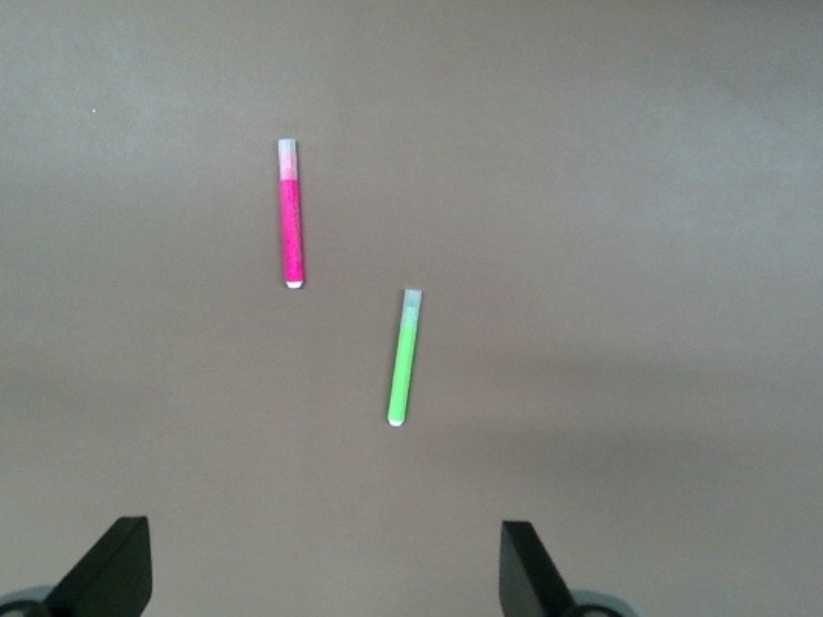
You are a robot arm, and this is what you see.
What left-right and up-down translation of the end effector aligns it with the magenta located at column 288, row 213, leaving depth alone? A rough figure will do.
left by 6 centimeters, up by 11 centimeters
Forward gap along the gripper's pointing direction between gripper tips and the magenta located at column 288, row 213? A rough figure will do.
39 centimeters
